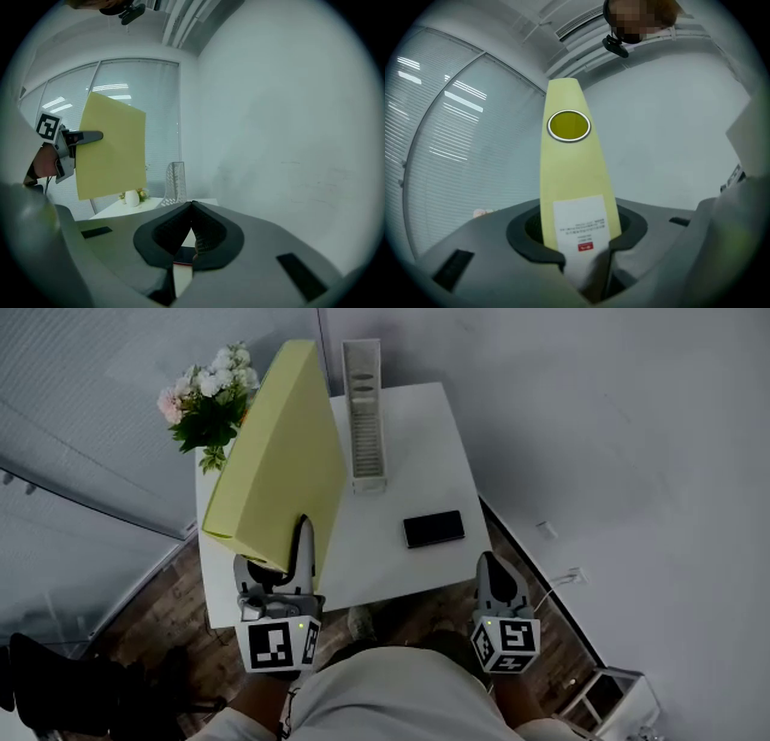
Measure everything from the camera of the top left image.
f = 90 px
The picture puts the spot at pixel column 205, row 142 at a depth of 107.8 cm.
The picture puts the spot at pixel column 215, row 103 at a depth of 86.4 cm.
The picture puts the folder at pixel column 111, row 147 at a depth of 21.1 cm.
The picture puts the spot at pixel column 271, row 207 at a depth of 40.3 cm.
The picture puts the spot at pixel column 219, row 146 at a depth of 84.9 cm.
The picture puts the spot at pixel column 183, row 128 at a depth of 104.0 cm.
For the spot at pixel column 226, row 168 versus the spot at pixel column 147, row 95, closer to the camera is the spot at pixel column 226, row 168.
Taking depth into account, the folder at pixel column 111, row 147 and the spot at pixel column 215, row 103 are 95.6 cm apart.
